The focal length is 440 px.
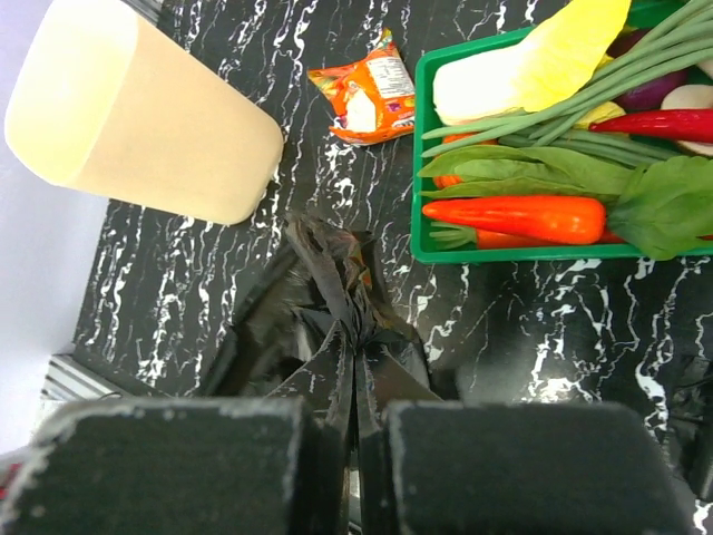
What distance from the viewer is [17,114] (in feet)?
1.713

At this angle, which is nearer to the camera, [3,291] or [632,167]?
[632,167]

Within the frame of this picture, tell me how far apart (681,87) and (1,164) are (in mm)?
962

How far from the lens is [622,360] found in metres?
0.430

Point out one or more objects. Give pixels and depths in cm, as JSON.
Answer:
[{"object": "tray", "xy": [536, 254], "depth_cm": 42.0}]

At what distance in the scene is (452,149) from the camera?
439 mm

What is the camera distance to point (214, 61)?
766 millimetres

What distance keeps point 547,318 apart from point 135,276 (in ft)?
2.267

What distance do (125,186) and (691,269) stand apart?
0.594 metres

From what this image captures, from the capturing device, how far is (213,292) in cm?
69.4

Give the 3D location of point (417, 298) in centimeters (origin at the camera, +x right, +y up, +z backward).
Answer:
(6.9, -3.2, -53.6)

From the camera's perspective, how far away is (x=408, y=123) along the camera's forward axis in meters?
0.548

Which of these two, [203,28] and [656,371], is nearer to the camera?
[656,371]

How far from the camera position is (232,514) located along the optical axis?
35 millimetres

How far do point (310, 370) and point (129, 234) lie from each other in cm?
83.5

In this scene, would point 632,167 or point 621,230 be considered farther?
point 632,167

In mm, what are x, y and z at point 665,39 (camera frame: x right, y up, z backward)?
(255, 195, -362)

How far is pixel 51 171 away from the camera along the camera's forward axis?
0.496 m
